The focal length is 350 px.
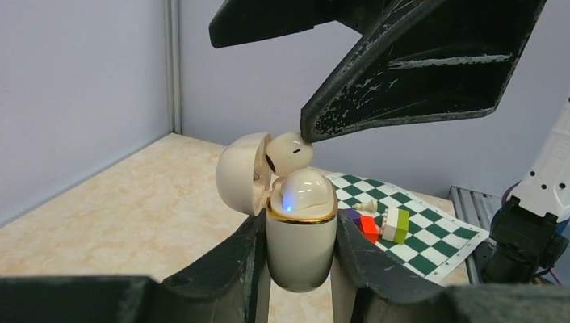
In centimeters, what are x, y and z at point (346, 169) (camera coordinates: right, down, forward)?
(15.7, 2.0, 87.7)

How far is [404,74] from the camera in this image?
0.125 metres

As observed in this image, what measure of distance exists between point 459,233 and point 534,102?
31.9 centimetres

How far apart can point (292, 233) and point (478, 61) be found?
9.1cm

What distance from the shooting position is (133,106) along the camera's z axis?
812mm

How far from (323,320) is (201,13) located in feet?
2.363

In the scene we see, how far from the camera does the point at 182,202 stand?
0.647 metres

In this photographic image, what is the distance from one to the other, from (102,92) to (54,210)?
0.832 feet

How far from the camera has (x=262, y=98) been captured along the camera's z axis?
870 millimetres

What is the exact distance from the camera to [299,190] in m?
0.106

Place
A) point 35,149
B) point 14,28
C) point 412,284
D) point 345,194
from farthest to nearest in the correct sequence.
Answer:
point 345,194, point 35,149, point 14,28, point 412,284

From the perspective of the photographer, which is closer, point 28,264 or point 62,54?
point 28,264

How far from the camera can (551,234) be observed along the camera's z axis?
0.434 m

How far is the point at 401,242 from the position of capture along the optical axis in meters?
0.598

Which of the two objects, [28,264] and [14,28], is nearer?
[28,264]

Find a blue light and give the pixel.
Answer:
(288,207)

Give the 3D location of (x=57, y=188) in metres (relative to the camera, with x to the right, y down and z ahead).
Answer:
(-0.415, 0.050, 0.650)

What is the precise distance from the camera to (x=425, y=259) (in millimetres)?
566
